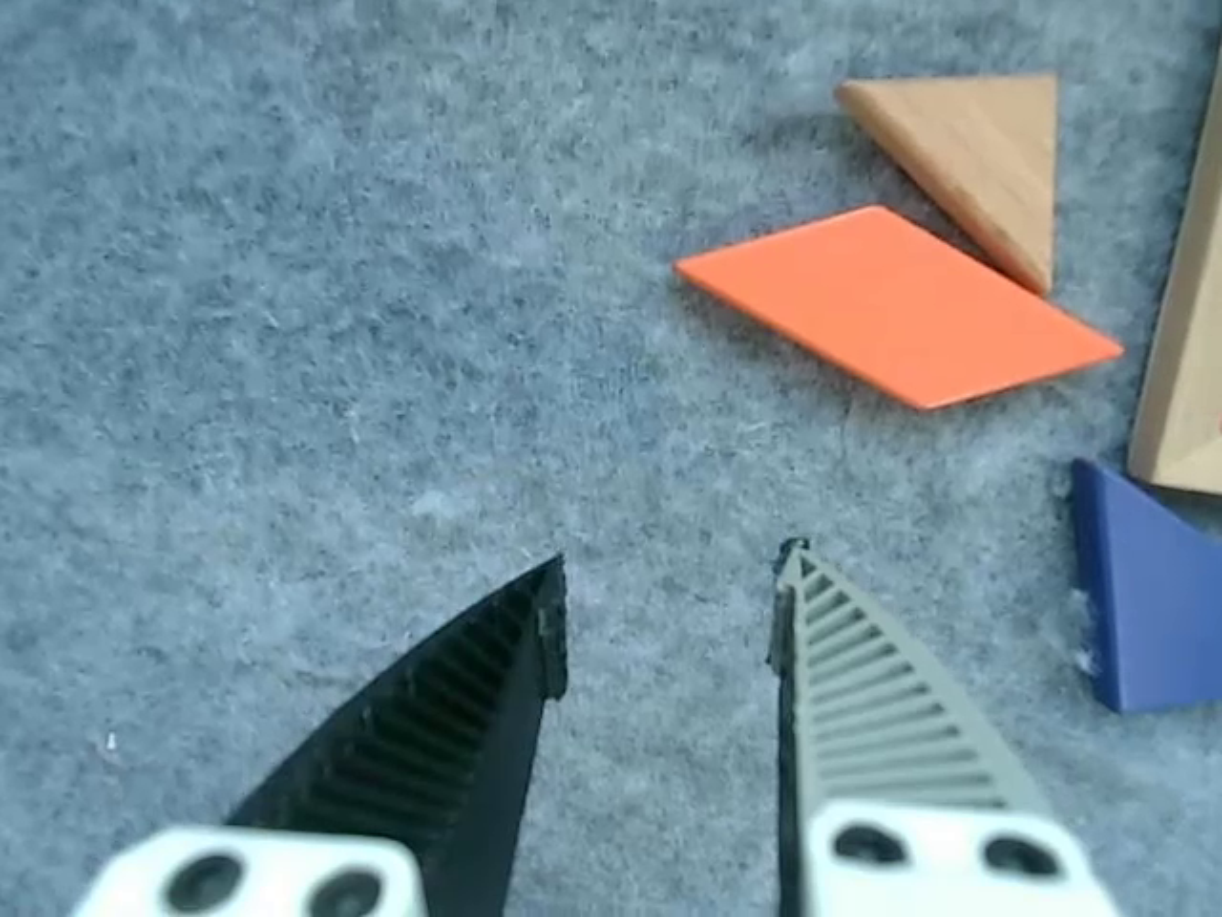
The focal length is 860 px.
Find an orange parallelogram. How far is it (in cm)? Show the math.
Pixel: (860, 285)
Edges: (860, 376), (937, 240)
Size in the image = sqrt((937 - 860)**2 + (376 - 240)**2) = 156 px
Physical size ~ 2.5 cm
Depth = focal length * physical size / size in the image = 860 * 2.5 / 156 = 13.8 cm
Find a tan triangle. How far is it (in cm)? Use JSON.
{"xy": [974, 138], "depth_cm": 13.6}
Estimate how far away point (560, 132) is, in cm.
14.7
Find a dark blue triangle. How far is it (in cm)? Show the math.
Pixel: (1148, 568)
Edges: (1143, 491), (1164, 708)
Size in the image = sqrt((1164 - 1143)**2 + (708 - 491)**2) = 218 px
Physical size ~ 3.9 cm
Depth = focal length * physical size / size in the image = 860 * 3.9 / 218 = 15.4 cm
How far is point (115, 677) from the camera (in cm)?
16.4
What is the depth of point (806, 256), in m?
0.14
